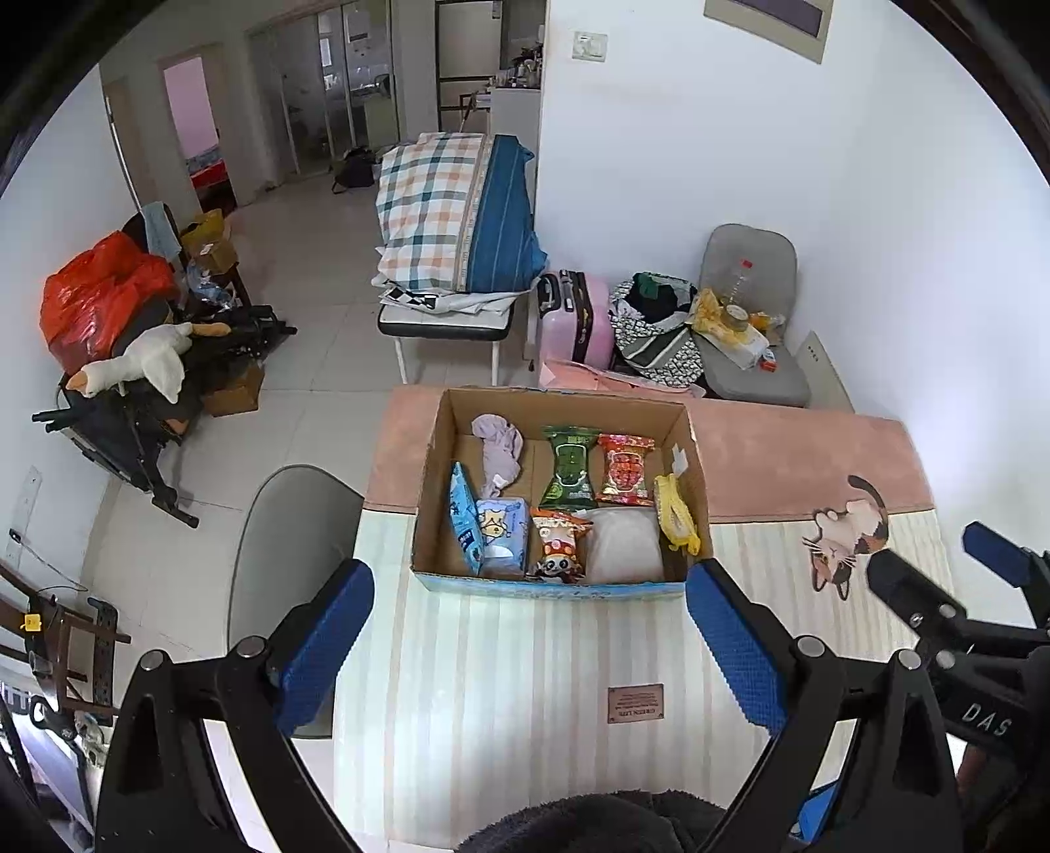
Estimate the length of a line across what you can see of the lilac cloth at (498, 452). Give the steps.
Real size ≈ 10.0 cm
Opposite edges: (495, 415), (502, 488)
Size in the image = √((502 − 495)² + (488 − 415)²) = 73 px
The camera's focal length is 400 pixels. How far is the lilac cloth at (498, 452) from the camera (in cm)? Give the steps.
Depth = focal length × real size / size in the image = 400 × 10.0 / 73 = 54.8 cm
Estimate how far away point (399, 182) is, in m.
1.045
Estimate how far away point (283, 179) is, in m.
3.135
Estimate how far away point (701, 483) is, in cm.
46.8
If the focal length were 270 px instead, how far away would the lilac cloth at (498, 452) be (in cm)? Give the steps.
Depth = focal length × real size / size in the image = 270 × 10.0 / 73 = 37.0 cm
